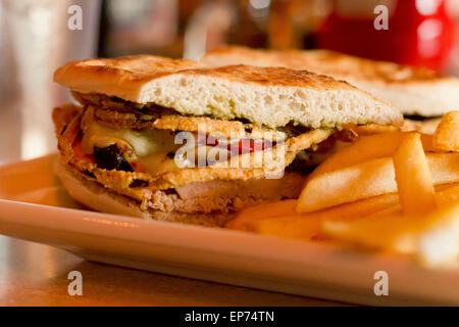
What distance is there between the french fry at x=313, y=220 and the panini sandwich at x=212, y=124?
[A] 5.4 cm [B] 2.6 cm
[A]
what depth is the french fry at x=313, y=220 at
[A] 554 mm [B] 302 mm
[B]
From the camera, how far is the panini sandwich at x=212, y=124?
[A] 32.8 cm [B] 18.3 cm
[A]
